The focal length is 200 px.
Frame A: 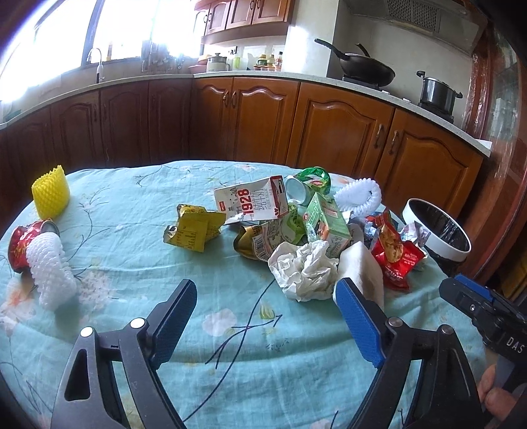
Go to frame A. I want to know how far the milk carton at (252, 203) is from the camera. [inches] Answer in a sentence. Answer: It's 9.6 inches away.
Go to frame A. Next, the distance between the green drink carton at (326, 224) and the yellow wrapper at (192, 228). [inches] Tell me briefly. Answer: Around 5.7 inches.
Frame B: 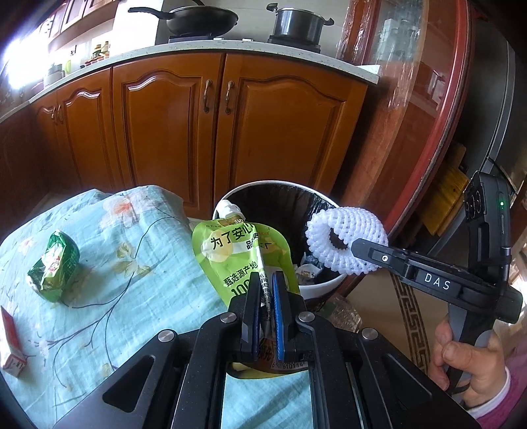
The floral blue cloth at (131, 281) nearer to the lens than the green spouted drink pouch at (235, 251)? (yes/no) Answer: no
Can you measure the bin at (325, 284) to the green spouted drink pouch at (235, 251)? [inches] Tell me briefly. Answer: Around 4.7 inches.
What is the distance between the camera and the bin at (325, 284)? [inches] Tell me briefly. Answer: About 8.1 inches.
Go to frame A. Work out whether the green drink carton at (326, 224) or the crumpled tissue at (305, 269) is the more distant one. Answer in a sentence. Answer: My answer is the green drink carton.
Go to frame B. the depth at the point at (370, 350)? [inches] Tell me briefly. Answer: Depth: 2.2 inches.
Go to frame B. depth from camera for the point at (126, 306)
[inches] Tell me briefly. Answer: About 6.5 inches from the camera.
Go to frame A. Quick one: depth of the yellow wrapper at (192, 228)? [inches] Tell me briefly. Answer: Roughly 8.2 inches from the viewpoint.
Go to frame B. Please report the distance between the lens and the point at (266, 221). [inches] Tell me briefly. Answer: Roughly 14.5 inches from the viewpoint.
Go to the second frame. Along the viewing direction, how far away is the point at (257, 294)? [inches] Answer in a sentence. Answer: I'd estimate 3.7 inches.
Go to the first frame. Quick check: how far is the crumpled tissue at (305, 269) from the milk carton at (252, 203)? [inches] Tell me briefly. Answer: About 4.2 inches.
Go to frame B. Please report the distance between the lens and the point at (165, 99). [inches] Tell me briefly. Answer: Around 20.8 inches.
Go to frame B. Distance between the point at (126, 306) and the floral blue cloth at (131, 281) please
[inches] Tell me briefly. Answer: Best guess: 1.3 inches.
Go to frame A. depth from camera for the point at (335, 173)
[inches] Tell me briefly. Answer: Maybe 35.9 inches.
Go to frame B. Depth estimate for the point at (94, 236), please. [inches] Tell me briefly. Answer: Around 8.4 inches.
